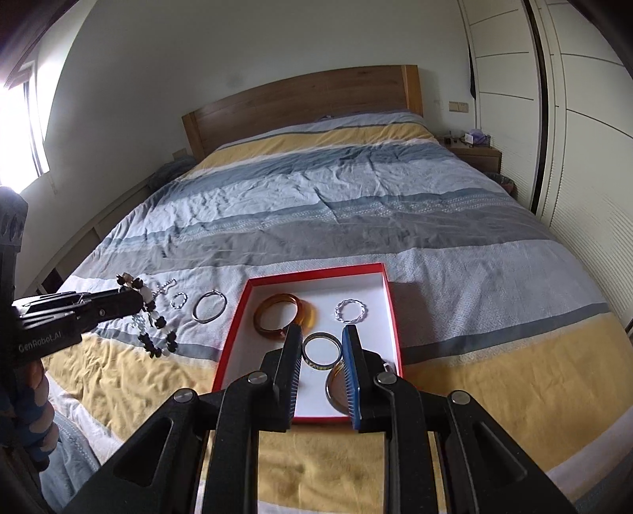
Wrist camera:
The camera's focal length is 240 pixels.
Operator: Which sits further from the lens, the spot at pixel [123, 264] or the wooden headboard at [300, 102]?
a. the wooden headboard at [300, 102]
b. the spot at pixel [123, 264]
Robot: a. the wooden headboard at [300, 102]
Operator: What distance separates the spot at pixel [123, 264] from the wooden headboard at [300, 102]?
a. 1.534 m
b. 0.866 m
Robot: a. 1.534 m
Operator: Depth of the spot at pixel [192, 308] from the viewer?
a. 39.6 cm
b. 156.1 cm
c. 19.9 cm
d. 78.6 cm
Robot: a. 39.6 cm
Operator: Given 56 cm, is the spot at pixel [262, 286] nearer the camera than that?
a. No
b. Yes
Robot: b. Yes
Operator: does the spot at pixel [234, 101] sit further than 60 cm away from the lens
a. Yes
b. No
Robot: a. Yes
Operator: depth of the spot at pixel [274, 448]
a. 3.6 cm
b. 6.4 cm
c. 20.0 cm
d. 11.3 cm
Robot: c. 20.0 cm
